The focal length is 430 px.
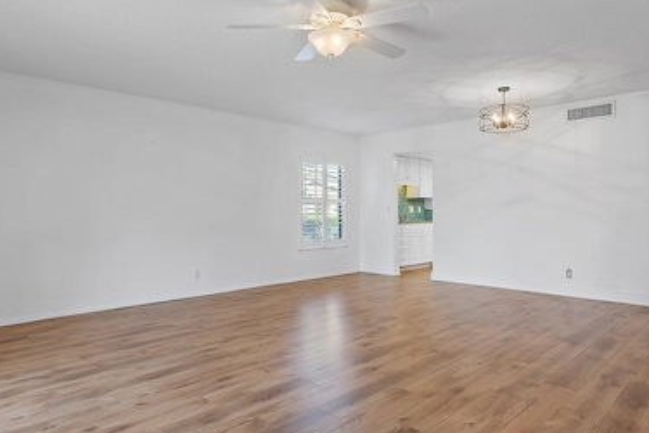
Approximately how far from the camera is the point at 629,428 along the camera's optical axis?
7.07 ft

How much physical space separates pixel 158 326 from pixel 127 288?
1271mm

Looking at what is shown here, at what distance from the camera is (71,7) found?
10.3 feet

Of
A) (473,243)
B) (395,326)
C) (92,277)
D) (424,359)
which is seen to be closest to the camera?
(424,359)

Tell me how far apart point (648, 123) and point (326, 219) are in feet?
15.9

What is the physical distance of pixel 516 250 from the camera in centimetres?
601

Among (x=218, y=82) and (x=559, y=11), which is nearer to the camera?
(x=559, y=11)

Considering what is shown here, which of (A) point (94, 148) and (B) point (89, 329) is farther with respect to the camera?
(A) point (94, 148)

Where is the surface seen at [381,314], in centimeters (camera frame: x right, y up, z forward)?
(65, -109, 477)

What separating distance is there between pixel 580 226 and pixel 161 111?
562 cm

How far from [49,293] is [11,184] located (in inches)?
48.0

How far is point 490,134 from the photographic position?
6.28 meters

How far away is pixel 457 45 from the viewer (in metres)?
3.62

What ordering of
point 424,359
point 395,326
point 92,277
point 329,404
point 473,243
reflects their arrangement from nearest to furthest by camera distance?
1. point 329,404
2. point 424,359
3. point 395,326
4. point 92,277
5. point 473,243

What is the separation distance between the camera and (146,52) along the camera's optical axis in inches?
158

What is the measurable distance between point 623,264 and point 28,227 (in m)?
6.81

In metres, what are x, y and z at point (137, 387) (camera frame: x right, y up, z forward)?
(-1.21, -1.12, 2.93)

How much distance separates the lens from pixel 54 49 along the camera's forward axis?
398 cm

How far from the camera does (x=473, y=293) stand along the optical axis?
18.9 ft

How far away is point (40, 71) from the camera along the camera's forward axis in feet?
15.3

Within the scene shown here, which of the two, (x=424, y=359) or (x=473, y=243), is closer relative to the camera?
(x=424, y=359)

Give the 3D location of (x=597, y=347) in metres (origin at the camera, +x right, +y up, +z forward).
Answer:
(2.29, -1.09, 3.45)

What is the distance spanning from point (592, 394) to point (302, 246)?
517 cm
